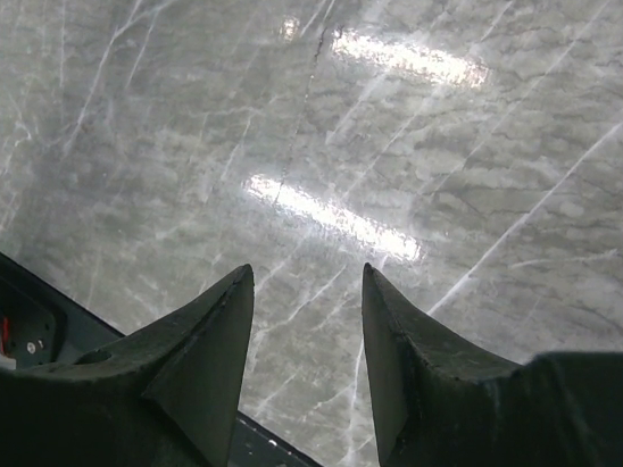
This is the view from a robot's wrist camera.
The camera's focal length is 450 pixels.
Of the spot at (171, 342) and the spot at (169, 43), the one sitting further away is the spot at (169, 43).
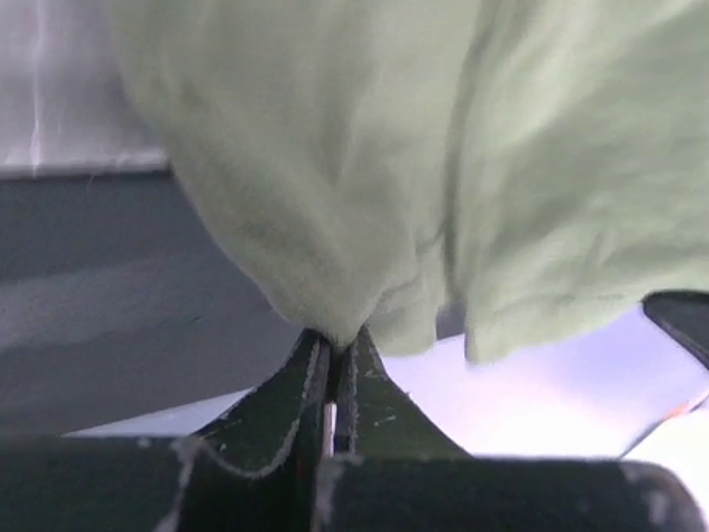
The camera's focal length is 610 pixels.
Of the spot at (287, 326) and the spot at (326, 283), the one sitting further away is the spot at (287, 326).
